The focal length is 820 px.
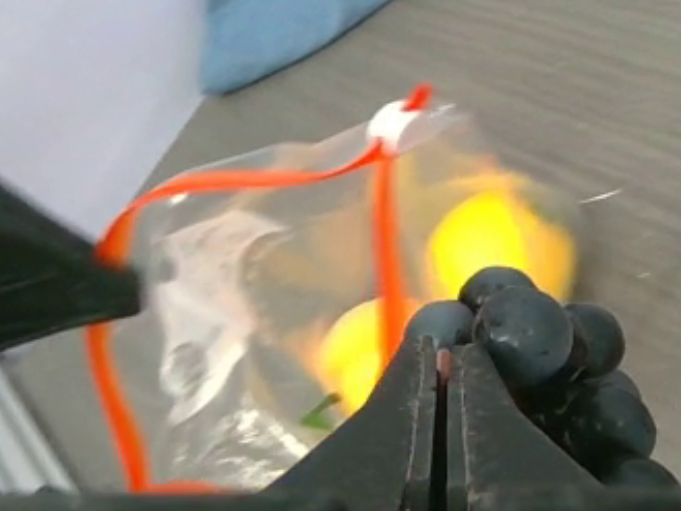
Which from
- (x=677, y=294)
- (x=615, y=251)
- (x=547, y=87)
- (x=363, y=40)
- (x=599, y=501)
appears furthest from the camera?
(x=363, y=40)

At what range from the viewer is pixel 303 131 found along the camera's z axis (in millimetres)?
668

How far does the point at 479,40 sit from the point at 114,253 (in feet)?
1.17

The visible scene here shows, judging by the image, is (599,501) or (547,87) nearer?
(599,501)

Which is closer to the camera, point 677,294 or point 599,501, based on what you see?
point 599,501

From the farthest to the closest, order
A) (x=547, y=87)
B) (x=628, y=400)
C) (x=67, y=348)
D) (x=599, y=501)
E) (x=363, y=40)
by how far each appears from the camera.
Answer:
(x=67, y=348), (x=363, y=40), (x=547, y=87), (x=628, y=400), (x=599, y=501)

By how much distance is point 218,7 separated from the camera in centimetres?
77.5

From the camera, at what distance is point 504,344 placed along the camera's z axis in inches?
5.48

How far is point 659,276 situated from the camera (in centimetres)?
42.5

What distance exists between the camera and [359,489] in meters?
0.08

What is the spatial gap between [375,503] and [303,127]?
609 millimetres

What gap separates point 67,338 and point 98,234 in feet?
0.43

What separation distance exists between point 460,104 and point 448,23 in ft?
0.27

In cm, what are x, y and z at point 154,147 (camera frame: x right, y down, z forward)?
(-17.3, -10.2, 80.0)

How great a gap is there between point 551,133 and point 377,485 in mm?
460

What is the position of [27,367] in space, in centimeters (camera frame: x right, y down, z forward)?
(-27.7, 10.0, 77.0)

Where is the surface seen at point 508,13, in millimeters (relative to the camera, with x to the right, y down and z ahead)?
(122, -176, 580)

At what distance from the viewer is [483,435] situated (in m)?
0.10

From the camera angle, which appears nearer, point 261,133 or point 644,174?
point 644,174

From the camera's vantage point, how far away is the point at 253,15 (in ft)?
2.44

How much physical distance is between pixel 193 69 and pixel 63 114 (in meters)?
0.13

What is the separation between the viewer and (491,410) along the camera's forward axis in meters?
0.10

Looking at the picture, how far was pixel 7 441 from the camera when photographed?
73.6 centimetres
